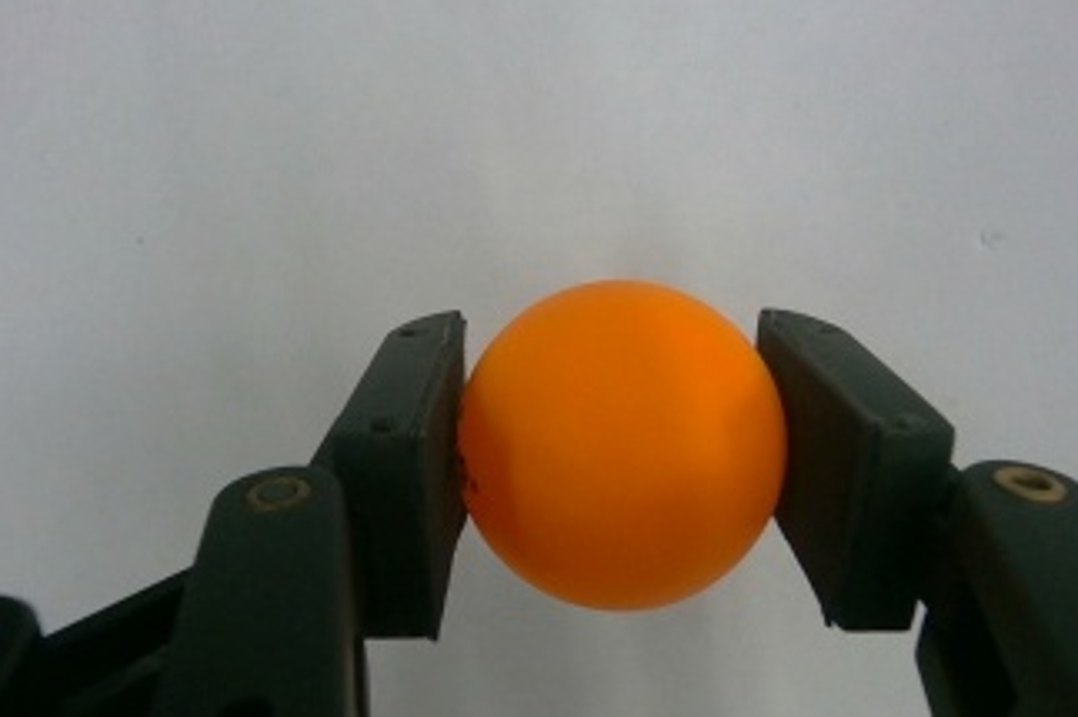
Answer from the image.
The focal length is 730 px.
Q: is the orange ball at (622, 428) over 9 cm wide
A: no
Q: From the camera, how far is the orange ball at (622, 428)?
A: 87 mm
